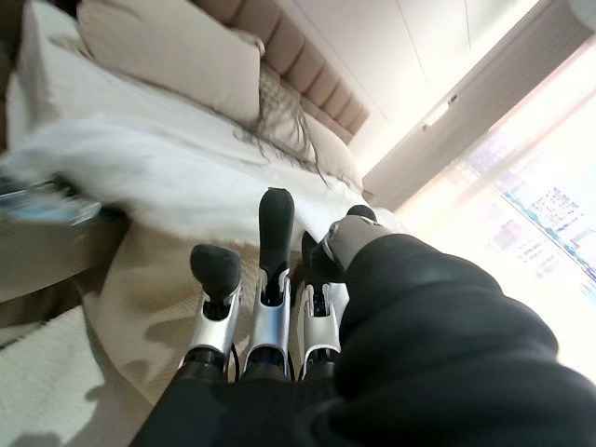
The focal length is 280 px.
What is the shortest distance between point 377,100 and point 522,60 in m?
1.228

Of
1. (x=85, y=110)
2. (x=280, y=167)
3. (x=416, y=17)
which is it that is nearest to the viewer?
(x=85, y=110)

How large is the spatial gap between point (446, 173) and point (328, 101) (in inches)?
61.93

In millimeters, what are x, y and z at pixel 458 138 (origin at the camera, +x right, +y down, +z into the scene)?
(1404, -734, 2452)

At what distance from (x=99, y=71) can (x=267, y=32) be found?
29.76 inches

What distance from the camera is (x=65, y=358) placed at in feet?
0.729

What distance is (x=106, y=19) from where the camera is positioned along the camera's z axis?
69.4 centimetres

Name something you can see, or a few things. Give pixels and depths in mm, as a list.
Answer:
- padded ribbed headboard [307,78]: 1428 mm
- beige pillow [172,47]: 787 mm

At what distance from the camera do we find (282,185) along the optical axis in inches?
36.02

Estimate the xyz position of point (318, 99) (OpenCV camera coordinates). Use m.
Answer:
(0.137, -0.683, 1.562)

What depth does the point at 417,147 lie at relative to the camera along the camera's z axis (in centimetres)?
256.0

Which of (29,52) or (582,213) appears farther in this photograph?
(582,213)

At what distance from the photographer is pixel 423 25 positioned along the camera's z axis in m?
1.793

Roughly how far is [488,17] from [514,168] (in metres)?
1.128

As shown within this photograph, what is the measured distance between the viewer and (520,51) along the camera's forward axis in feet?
7.188

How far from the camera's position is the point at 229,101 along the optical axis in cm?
96.5

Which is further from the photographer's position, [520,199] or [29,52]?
[520,199]

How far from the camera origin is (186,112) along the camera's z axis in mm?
806
